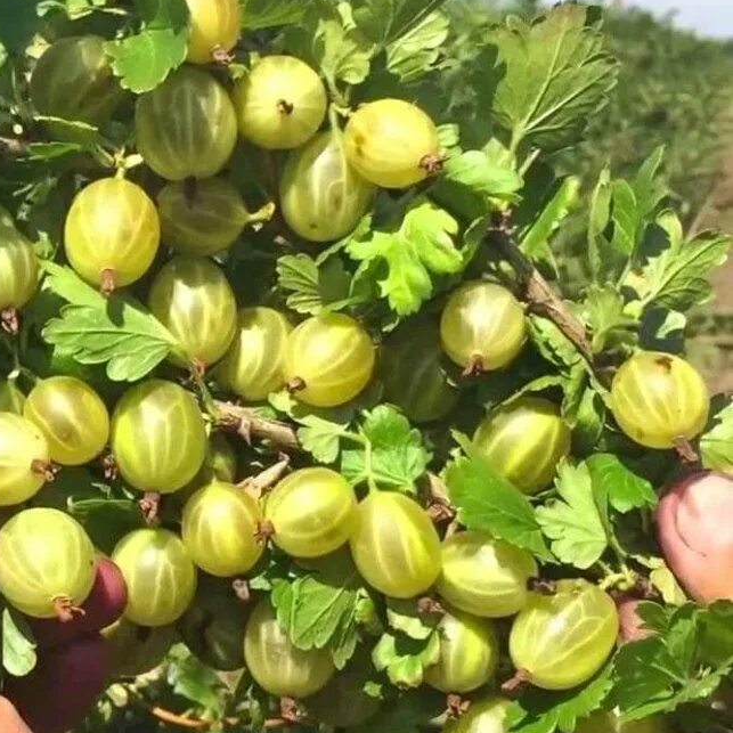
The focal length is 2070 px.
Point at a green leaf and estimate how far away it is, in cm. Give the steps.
Position in the image: (552, 76)
Endpoints: (529, 144), (577, 5)
Apparent span = √((577 - 529)² + (144 - 5)²) = 147 px
True span ≈ 3.0 cm
Depth = focal length × true span / apparent span = 2070 × 3.0 / 147 = 42.2 cm
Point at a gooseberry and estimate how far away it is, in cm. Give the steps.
Position in the image: (43, 563)
Endpoints: (23, 510), (65, 618)
Apparent span = √((65 - 23)² + (618 - 510)²) = 116 px
True span ≈ 2.2 cm
Depth = focal length × true span / apparent span = 2070 × 2.2 / 116 = 39.3 cm
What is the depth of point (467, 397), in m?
0.434
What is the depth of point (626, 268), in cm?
42.6
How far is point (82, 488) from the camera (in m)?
0.423
